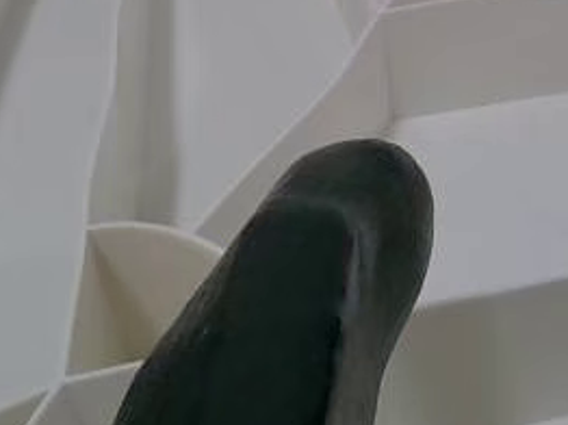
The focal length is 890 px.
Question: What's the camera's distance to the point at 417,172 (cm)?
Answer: 10

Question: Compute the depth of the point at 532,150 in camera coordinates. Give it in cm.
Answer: 22

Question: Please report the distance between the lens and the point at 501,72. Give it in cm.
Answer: 24

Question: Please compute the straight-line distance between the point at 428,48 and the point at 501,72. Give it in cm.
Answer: 2

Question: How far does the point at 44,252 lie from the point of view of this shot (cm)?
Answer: 19

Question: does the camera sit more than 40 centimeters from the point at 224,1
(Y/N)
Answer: N

